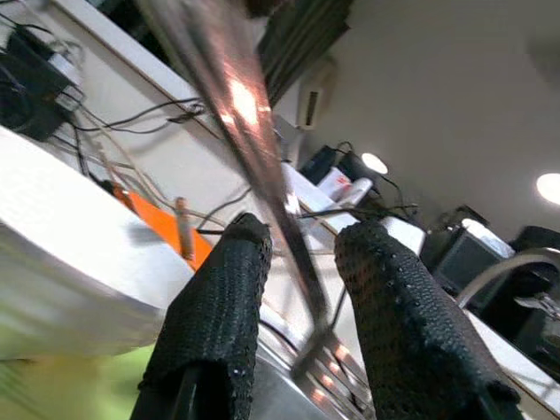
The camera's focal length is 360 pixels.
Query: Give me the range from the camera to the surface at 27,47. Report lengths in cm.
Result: 53.4
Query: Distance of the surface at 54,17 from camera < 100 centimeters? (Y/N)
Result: Y.
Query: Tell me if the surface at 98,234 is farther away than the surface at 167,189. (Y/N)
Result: N.
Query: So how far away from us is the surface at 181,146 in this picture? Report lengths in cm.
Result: 63.1
